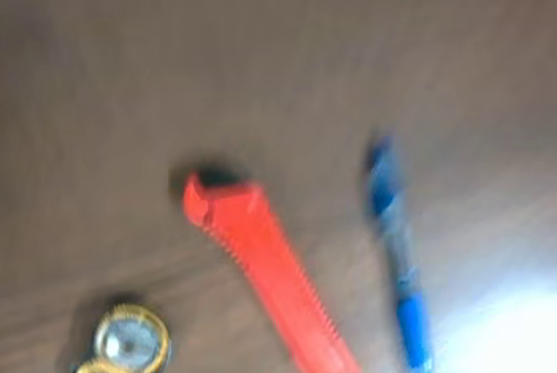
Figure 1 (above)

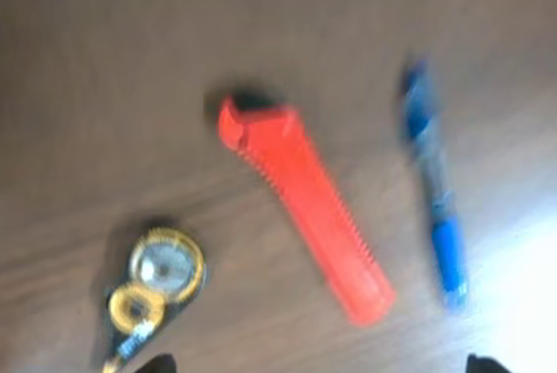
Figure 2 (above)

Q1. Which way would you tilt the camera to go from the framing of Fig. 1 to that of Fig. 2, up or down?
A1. Down

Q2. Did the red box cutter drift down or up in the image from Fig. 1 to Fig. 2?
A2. Up

